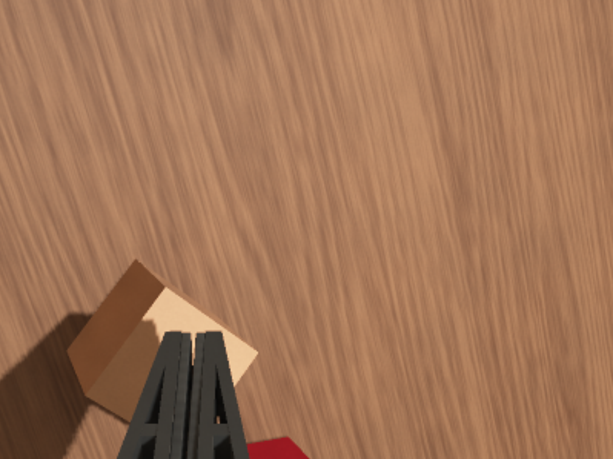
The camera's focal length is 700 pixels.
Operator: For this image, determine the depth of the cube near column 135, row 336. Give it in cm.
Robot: Close to 16.8 centimeters.
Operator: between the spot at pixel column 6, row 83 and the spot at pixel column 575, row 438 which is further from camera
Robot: It's the spot at pixel column 575, row 438.
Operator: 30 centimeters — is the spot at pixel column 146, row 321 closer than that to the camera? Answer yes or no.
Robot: Yes.
